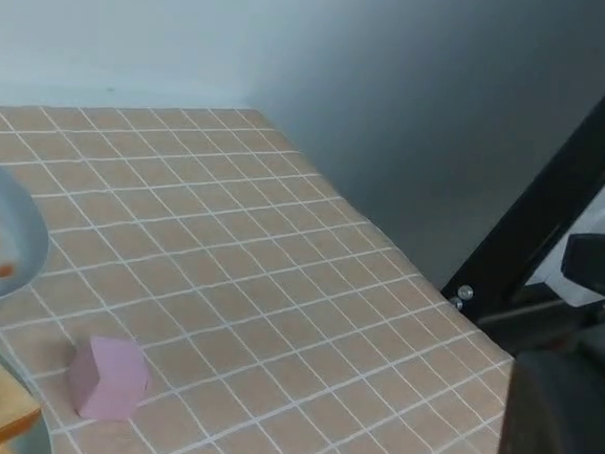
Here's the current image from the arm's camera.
How much distance separates the camera from the point at x=501, y=371? Measure in inches.
=> 37.1 in.
I need the actual distance from the point at x=163, y=445 to the point at x=293, y=238, not the on-screen one. Measure in inches.
=> 14.4 in.
Out of the point at x=293, y=238 and the point at x=56, y=262, which is closer in?
=> The point at x=56, y=262.
How far off is the point at x=163, y=445 from whoever took this picture? Measure in inches.
=> 23.0 in.
Work out how far the point at x=31, y=180 is from the camera's viewpoint. Measure in inches.
=> 29.0 in.
How far into the scene is the point at x=45, y=442, counting from the camera? Measure in inches.
=> 19.7 in.
what is distance of the point at x=422, y=27 to the camera
Measure in inches.
=> 50.1 in.
